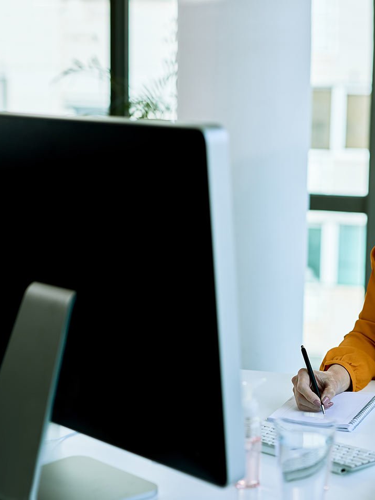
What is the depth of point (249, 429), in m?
1.24
